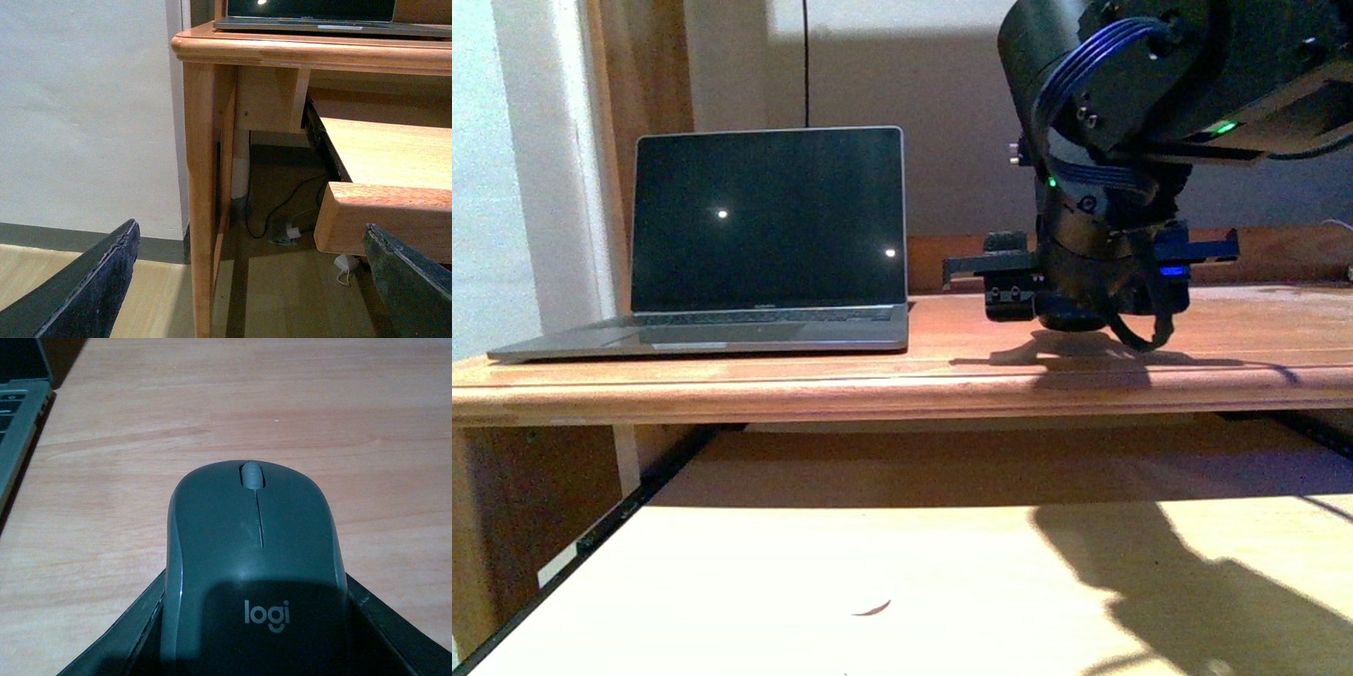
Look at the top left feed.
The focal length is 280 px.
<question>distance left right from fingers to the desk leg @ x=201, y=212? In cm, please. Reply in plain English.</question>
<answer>The lateral shift required before the jaws line up with the desk leg @ x=201, y=212 is 4.5 cm left.</answer>
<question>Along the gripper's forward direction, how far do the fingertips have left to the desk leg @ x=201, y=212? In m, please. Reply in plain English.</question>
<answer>The remaining forward travel before the fingers are even with the desk leg @ x=201, y=212 is 0.267 m.</answer>
